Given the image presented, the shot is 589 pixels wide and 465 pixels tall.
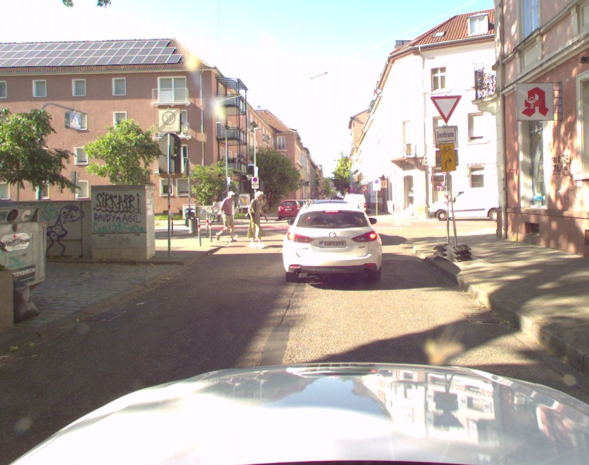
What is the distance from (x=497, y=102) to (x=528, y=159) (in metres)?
2.27

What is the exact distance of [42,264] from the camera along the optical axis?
24.0 ft

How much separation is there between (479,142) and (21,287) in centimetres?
2828

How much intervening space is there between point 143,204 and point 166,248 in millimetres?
2368

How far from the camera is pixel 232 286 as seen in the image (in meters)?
8.00

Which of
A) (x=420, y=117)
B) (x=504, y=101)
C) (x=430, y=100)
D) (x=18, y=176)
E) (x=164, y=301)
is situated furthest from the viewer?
(x=420, y=117)

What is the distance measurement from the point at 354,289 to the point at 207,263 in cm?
489

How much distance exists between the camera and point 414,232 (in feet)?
57.0

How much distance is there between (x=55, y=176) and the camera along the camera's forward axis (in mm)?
17626

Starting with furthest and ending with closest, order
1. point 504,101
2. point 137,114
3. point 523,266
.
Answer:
1. point 137,114
2. point 504,101
3. point 523,266

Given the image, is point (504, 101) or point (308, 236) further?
point (504, 101)

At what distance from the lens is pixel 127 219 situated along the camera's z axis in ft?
36.9

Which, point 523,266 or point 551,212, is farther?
point 551,212

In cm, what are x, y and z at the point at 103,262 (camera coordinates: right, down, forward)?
(-460, 68, 1108)

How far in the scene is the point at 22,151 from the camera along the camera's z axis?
16.7 m

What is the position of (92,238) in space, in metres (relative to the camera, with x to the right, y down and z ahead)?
(-5.00, 0.12, 11.37)

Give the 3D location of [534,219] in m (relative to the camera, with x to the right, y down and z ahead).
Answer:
(6.03, -0.33, 10.18)

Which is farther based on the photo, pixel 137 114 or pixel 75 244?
pixel 137 114

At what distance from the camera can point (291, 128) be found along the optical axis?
7534cm

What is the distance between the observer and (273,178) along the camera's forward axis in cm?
4406

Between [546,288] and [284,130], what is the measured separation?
67.6 meters

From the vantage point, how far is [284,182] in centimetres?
4551

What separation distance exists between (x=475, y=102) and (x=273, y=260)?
316 inches
